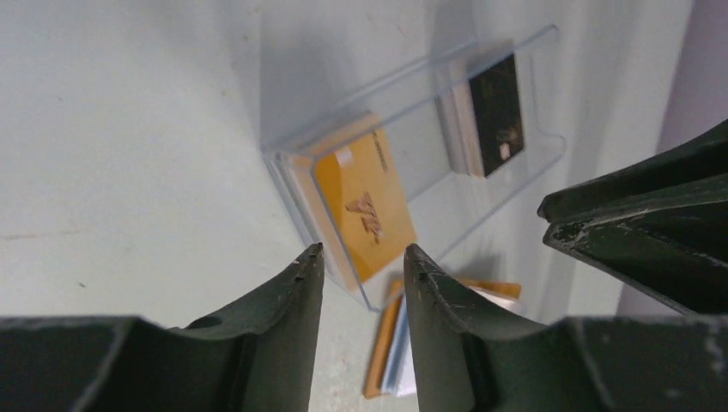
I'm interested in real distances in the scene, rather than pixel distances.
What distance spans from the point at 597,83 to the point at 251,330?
0.48 meters

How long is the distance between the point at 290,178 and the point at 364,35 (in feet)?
0.34

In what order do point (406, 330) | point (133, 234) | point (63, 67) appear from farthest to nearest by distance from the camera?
point (406, 330), point (133, 234), point (63, 67)

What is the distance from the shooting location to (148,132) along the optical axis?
0.564 feet

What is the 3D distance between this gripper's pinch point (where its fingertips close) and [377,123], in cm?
8.0

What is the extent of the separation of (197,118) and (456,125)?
6.97 inches

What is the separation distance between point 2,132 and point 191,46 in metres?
0.08

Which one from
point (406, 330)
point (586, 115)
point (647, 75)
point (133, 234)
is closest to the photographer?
point (133, 234)

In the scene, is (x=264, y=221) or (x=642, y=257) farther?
(x=264, y=221)

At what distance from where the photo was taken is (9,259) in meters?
0.15

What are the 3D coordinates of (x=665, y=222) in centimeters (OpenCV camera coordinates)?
(11.9, 0.6, 14.6)

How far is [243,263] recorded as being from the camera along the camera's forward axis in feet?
0.70

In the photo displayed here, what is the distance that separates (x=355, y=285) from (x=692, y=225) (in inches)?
5.97

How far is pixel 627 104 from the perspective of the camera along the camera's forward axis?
0.48 meters

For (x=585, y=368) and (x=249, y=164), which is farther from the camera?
(x=249, y=164)

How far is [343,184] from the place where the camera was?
19.3 centimetres

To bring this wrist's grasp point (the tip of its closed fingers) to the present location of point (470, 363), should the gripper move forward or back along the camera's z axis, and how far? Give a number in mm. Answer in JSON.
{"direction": "back", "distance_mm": 94}

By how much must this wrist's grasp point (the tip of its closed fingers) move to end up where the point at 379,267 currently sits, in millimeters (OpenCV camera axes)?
(9, 17, 72)

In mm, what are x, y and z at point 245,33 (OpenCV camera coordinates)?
(-61, -88, 186)

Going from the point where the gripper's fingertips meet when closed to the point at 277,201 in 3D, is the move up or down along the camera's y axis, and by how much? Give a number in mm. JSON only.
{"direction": "up", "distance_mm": 22}

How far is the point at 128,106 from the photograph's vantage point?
6.49 inches

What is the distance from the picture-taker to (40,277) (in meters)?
0.16

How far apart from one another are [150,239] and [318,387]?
0.16m

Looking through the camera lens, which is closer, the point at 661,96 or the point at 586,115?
the point at 586,115

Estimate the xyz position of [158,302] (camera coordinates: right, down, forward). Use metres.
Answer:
(-0.109, 0.050, 0.191)

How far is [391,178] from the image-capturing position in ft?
0.69

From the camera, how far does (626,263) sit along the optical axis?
157 millimetres
